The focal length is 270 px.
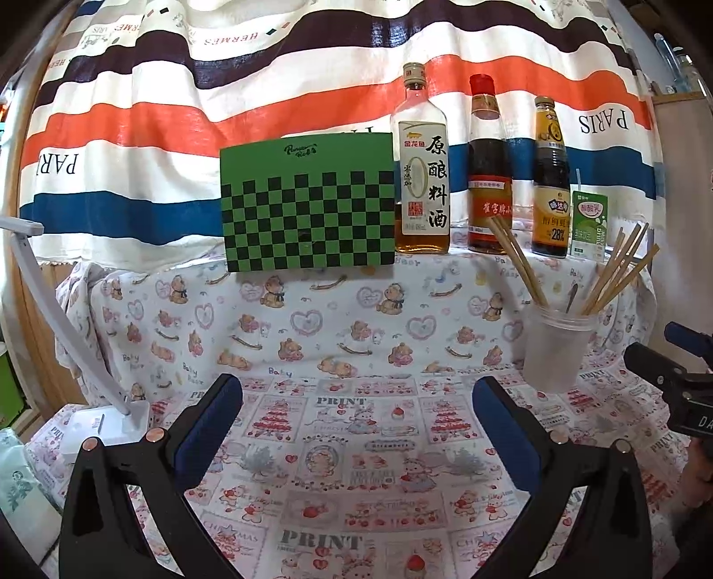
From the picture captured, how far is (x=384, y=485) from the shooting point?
0.573 feet

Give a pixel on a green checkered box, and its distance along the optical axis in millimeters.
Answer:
[308,203], 245 millimeters

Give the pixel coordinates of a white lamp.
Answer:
(58, 321)

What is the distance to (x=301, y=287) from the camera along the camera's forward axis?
0.959ft

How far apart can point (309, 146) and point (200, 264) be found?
193 millimetres

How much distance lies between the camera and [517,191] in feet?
1.064

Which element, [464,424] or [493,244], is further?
[493,244]

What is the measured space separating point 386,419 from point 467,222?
0.273 m

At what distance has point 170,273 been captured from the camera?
0.289 m

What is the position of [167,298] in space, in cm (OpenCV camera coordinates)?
(-24.3, 0.1, 29.5)

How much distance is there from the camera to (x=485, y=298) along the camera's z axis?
30.4 centimetres

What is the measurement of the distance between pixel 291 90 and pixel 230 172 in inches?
5.78

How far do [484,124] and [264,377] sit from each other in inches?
17.33

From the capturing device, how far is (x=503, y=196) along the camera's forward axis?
29.1cm

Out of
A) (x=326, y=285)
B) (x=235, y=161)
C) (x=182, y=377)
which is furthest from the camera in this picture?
(x=182, y=377)

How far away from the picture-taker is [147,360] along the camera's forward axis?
0.324m

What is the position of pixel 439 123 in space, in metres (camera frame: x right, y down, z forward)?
(0.100, -0.206, 0.266)

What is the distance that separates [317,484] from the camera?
0.176 m

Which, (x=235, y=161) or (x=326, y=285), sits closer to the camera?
(x=235, y=161)
